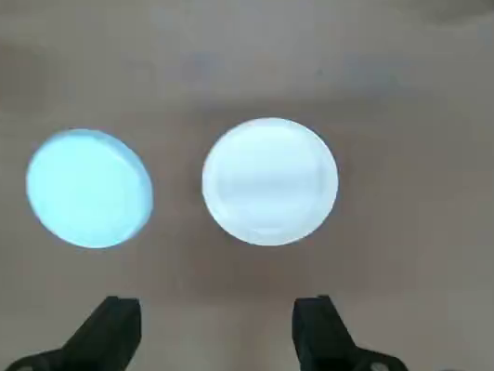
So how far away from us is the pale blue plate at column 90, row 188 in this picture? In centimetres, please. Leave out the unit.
49.3
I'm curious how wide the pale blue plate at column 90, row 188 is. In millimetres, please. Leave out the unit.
178
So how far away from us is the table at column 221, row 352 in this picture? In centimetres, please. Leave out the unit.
62.1
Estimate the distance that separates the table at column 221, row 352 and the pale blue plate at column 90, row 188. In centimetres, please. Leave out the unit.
35.7
